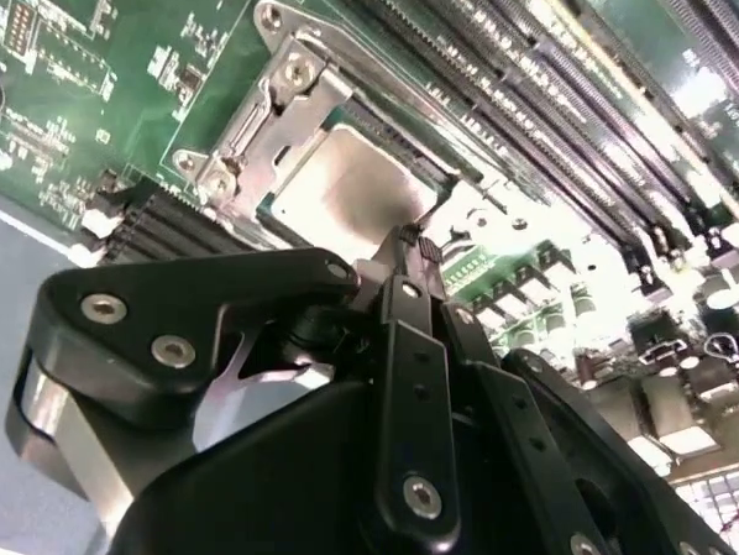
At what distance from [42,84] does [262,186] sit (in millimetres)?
72

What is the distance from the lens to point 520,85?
0.126 metres

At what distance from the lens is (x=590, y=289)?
0.173 meters

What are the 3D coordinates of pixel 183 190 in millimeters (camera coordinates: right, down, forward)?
(-64, -30, 168)

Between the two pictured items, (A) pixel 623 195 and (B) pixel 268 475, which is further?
(A) pixel 623 195

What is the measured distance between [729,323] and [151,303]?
18.6 cm

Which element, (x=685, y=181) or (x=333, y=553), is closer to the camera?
(x=333, y=553)

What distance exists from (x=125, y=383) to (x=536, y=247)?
0.440 ft

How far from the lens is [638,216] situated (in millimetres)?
147

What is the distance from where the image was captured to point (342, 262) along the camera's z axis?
121mm

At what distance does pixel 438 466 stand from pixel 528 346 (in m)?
0.127

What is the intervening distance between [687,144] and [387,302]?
0.304ft

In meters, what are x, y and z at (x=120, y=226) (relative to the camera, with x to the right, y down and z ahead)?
(-0.085, -0.017, 0.166)

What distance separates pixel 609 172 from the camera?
0.139m

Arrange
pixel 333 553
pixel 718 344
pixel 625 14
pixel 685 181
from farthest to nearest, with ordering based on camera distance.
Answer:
pixel 718 344 > pixel 685 181 > pixel 625 14 > pixel 333 553

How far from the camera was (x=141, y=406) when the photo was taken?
0.228 feet

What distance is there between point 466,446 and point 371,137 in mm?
88

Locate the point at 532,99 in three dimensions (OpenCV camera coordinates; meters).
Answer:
(0.043, -0.047, 0.129)

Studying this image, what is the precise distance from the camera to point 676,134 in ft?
0.421

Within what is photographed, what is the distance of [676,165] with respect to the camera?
0.441 ft

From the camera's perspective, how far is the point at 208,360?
75 mm

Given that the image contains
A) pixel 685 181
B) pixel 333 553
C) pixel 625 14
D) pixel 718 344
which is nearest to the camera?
pixel 333 553
